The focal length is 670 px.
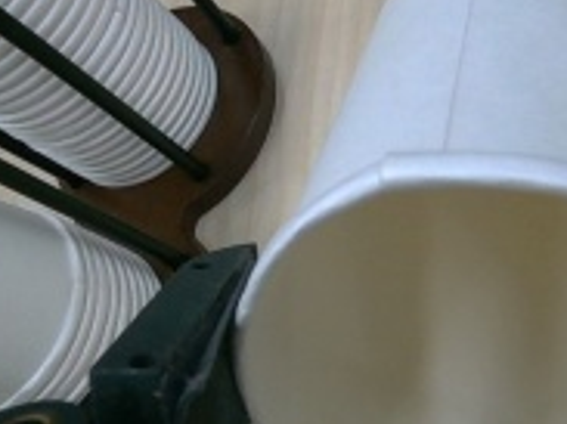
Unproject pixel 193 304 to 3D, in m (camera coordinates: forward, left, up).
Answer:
(0.082, 0.010, -0.011)

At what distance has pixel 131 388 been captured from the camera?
0.068m

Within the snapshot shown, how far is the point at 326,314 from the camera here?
85 millimetres

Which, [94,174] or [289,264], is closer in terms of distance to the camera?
[289,264]

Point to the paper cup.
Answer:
(500, 270)

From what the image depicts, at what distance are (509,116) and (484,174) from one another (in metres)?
0.011

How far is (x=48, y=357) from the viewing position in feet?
0.704

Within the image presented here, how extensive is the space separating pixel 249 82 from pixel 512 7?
202mm

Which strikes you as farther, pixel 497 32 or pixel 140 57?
pixel 140 57

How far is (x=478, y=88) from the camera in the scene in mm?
73

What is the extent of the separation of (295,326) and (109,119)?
18.8 cm

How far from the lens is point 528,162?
60 millimetres

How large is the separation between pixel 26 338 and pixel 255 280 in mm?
151

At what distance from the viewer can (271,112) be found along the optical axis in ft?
0.936

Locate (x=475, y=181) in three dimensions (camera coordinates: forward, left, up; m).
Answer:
(0.061, -0.018, 0.003)

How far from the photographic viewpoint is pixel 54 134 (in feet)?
0.841

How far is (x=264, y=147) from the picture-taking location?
0.926 ft

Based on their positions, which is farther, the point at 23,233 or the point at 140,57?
the point at 140,57
